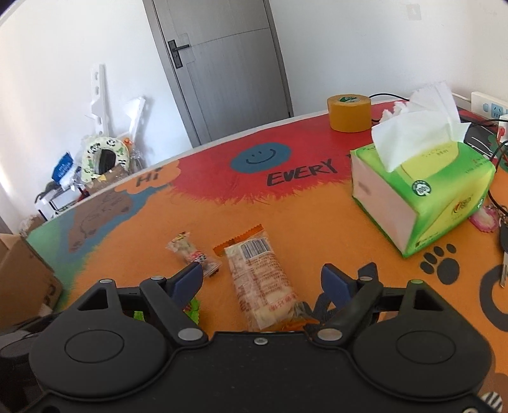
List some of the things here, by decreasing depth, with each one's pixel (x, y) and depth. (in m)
gray door: [228, 68], 1.530 m
blue plastic package: [65, 163], 1.468 m
brown cardboard box: [117, 173], 1.438 m
white plastic bracket: [98, 106], 1.298 m
yellow tape roll: [350, 113], 0.349 m
packaged bread snack: [181, 245], 0.224 m
packaged bread snack: [266, 297], 0.156 m
green tissue pack: [414, 204], 0.140 m

